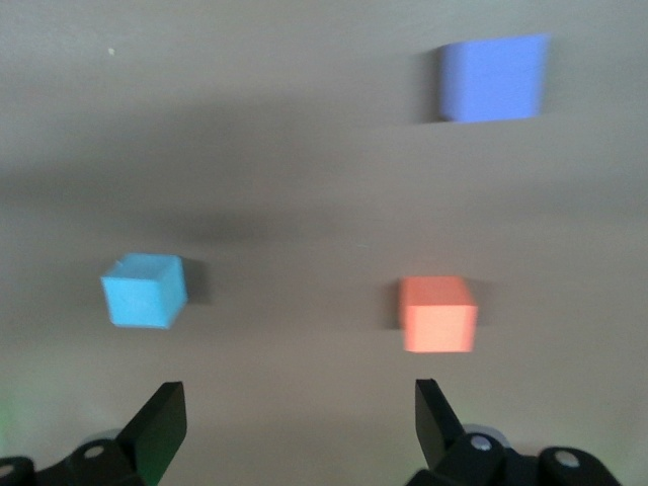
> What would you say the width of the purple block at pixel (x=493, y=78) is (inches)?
2.3 inches or so.
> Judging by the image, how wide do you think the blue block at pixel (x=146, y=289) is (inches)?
3.5 inches, roughly.
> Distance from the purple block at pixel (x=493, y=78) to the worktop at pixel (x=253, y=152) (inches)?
Roughly 8.9 inches in a straight line.
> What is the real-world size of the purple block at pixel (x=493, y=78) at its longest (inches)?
It comes to about 3.3 inches.
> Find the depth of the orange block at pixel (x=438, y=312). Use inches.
Approximately 15.9 inches.
